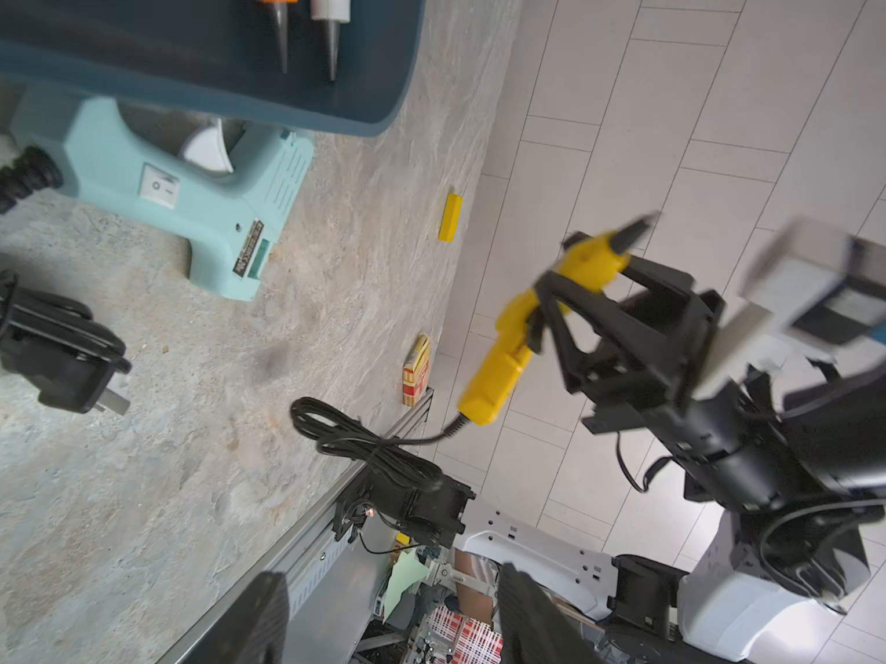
**Question:** A rangefinder aimed at the pale teal glue gun seen at <229, 211> accidentally measured the yellow glue gun seen at <595, 259> instead. Is the resulting reading for the pale teal glue gun seen at <229, 211> too high or too low?
**Answer:** Too high

**Question:** Is the pale teal glue gun seen at <229, 211>'s pixel column index in the image higher than the yellow glue gun seen at <595, 259>'s?
**Answer:** No

**Question:** If x runs from the photo's left edge rightward, is the yellow glue gun seen at <595, 259>'s x minus the pale teal glue gun seen at <229, 211>'s x negative?
**Answer:** No

